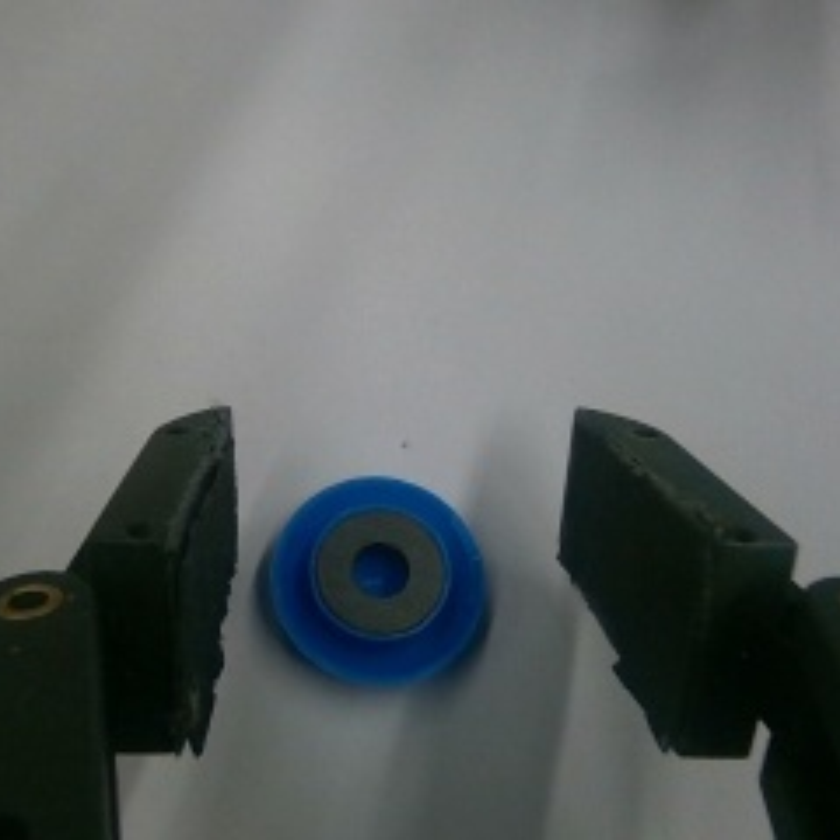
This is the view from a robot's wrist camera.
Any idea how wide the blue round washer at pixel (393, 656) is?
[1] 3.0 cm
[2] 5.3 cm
[1]
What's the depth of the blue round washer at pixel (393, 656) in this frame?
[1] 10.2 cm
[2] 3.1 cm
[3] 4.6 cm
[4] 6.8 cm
[1]
